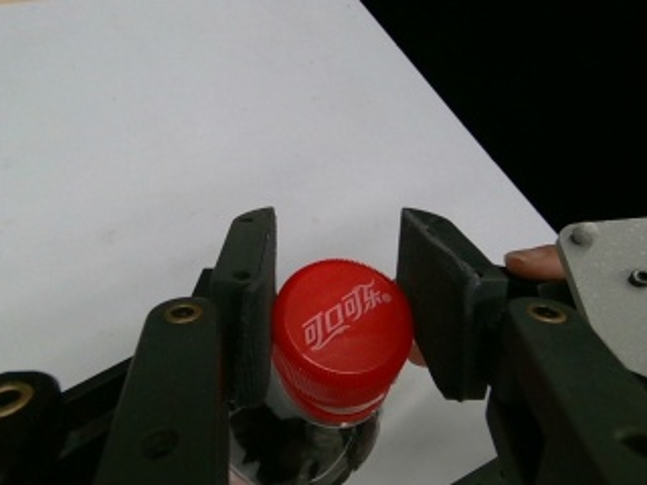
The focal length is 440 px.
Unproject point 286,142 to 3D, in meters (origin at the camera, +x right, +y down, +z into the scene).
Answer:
(-0.032, -0.086, 0.378)

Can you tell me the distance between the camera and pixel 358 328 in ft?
0.30

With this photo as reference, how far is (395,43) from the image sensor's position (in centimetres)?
55.6

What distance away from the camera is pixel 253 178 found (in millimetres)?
348

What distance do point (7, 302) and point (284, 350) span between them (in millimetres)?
232

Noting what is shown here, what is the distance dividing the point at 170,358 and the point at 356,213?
0.32 metres

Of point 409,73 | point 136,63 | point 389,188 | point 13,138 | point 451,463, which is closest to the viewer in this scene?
point 13,138

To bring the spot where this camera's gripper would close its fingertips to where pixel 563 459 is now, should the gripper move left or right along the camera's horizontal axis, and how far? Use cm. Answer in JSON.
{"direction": "right", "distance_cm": 2.5}

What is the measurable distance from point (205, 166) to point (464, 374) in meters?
0.29

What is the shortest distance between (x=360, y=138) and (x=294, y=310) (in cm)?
34.7

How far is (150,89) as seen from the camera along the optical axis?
13.51 inches

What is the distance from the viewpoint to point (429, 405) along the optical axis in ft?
1.07

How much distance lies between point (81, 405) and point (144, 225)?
0.25 metres

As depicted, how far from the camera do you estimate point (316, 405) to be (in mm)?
92

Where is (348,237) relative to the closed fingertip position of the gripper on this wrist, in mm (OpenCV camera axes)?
(15, -12, 248)

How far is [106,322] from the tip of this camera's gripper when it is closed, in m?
0.20

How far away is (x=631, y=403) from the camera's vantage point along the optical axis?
5.8 centimetres

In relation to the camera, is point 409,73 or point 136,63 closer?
point 136,63

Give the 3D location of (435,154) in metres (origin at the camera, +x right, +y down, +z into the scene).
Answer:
(0.114, -0.090, 0.453)

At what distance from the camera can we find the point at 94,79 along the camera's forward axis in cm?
32.6

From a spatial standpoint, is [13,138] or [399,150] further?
[399,150]

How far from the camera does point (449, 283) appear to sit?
3.37 inches

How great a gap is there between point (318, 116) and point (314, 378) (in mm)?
352

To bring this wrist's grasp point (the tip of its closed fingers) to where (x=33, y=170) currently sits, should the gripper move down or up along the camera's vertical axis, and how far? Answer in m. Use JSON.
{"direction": "up", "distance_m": 0.055}

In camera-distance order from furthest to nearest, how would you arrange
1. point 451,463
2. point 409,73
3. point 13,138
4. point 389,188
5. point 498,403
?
point 409,73 → point 389,188 → point 451,463 → point 13,138 → point 498,403

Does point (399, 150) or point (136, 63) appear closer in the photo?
point (136, 63)

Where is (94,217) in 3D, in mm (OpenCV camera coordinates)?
(-151, -17, 282)
